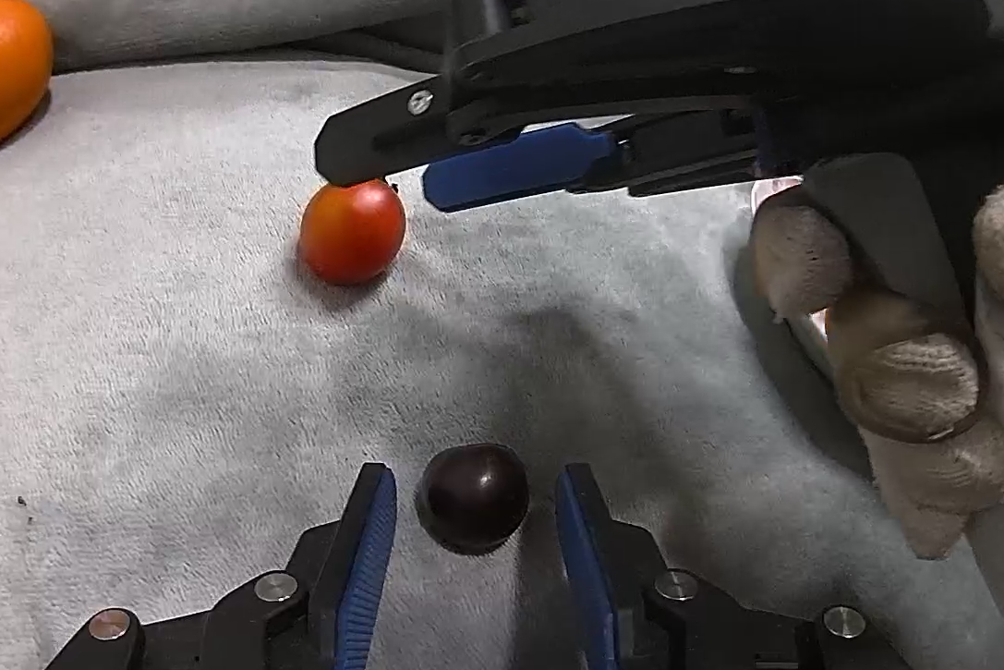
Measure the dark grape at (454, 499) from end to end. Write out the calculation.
Real size ≈ 2.6 cm
Edge pixels: (415, 499), (529, 499)
Size in pixels = 529 - 415 = 114 px
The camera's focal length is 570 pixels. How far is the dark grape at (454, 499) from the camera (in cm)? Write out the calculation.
Depth = focal length × real size / size in pixels = 570 × 2.6 / 114 = 13.0 cm
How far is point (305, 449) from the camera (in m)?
0.130
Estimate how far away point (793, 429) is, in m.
0.189
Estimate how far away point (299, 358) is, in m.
0.146
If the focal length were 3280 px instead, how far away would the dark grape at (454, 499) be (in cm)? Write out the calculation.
Depth = focal length × real size / size in pixels = 3280 × 2.6 / 114 = 74.8 cm
